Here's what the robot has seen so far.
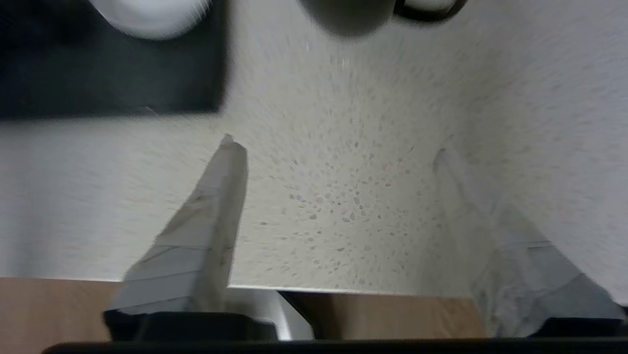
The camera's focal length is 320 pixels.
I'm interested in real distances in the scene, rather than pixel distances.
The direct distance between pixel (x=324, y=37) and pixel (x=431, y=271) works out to 7.0 inches.
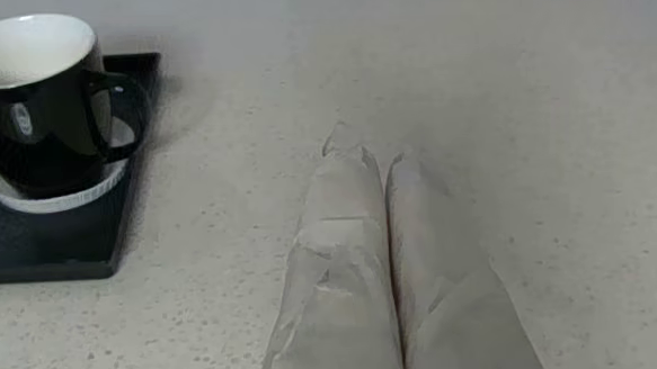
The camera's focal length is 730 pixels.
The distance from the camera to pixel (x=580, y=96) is 20.7 inches.
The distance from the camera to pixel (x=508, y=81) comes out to 21.4 inches.
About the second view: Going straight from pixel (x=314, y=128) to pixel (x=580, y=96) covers 7.6 inches.
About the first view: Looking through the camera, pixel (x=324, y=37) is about 8.6 inches away.
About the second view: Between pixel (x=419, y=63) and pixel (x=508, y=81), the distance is 2.7 inches.
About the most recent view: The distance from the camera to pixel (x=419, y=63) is 22.3 inches.
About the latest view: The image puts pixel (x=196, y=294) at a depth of 15.5 inches.
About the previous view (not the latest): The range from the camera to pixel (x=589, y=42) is 7.8 inches.
